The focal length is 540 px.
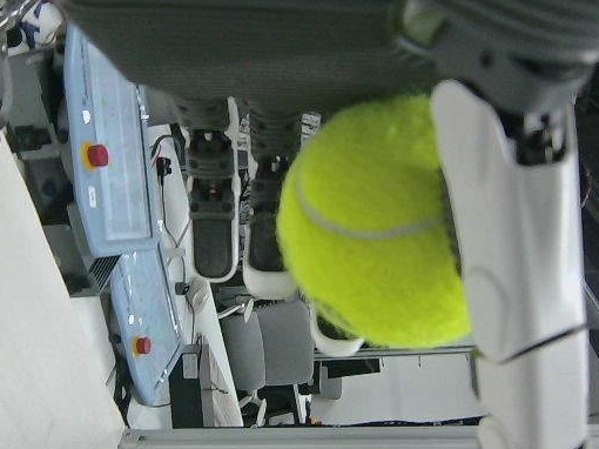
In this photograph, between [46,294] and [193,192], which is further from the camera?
[46,294]

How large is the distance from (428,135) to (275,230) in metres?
0.102

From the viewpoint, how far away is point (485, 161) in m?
0.075

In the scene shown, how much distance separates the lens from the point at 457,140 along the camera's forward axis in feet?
0.253

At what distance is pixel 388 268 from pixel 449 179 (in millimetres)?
26

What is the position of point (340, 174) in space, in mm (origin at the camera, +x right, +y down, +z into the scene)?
(8, -9, 103)

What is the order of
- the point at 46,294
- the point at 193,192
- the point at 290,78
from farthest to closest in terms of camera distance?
the point at 46,294 > the point at 193,192 > the point at 290,78

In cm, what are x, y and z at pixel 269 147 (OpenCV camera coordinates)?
(-1.0, -2.5, 18.1)

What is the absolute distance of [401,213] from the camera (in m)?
0.101

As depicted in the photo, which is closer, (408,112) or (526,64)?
(526,64)

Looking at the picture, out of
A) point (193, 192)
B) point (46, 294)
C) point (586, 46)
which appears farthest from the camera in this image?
point (46, 294)

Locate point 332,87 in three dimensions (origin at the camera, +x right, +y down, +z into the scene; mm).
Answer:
(6, -24, 97)

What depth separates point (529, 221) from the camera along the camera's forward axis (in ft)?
0.244

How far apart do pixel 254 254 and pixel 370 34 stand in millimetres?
129

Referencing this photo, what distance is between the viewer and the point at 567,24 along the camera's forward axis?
60mm

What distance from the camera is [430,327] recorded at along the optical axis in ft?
0.350

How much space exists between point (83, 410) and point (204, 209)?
0.472 metres

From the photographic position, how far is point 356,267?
10.5cm

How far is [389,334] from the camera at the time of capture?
109 mm

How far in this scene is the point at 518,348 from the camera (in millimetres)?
80

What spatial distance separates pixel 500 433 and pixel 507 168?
1.74 inches

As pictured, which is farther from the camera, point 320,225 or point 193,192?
point 193,192

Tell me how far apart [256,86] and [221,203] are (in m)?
0.105
